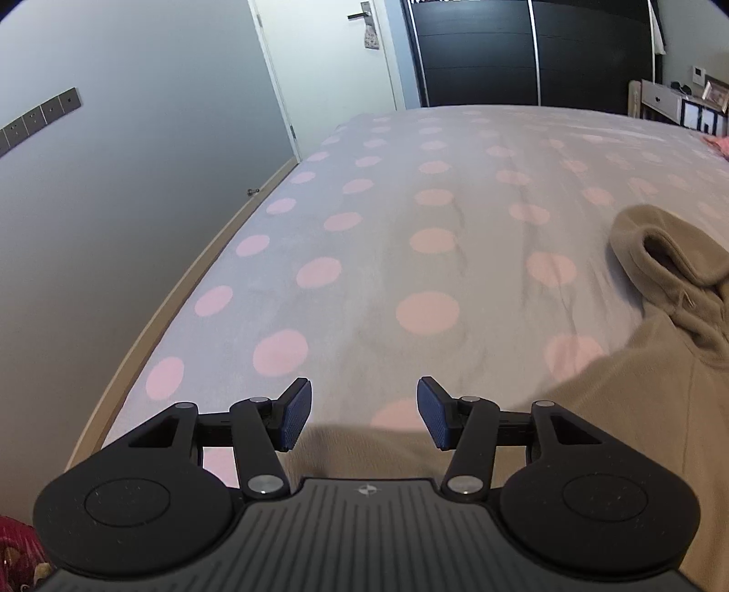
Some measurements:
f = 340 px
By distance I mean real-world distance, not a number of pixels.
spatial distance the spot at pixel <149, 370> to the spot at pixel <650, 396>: 61.6 centimetres.
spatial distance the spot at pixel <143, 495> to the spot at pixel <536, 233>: 53.6 centimetres.
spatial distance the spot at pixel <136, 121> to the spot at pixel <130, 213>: 39.9 centimetres.
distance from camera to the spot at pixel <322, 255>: 52.6 centimetres.
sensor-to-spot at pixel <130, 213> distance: 107.2 centimetres.
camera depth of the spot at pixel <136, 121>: 101.1 centimetres.
